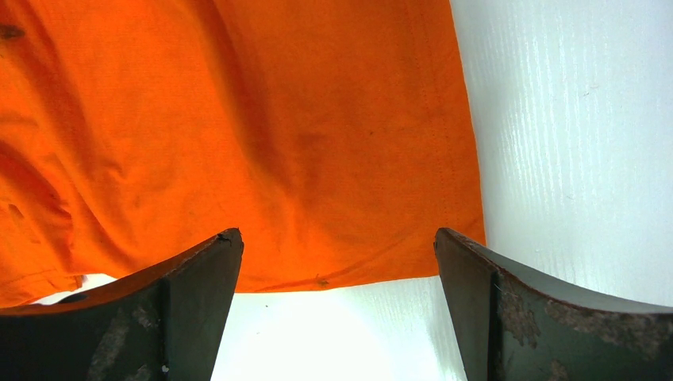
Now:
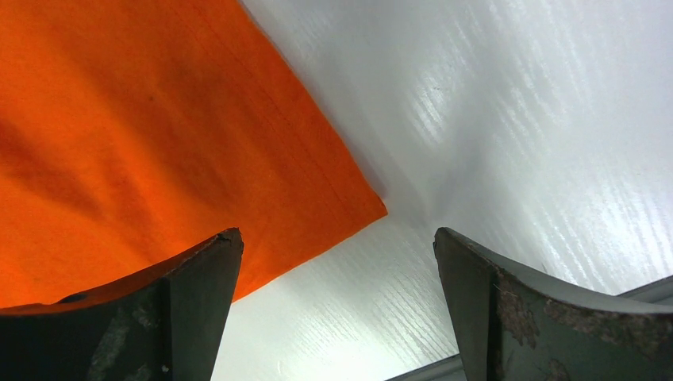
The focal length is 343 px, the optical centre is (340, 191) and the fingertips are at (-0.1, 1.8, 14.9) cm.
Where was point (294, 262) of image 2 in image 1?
[398, 273]
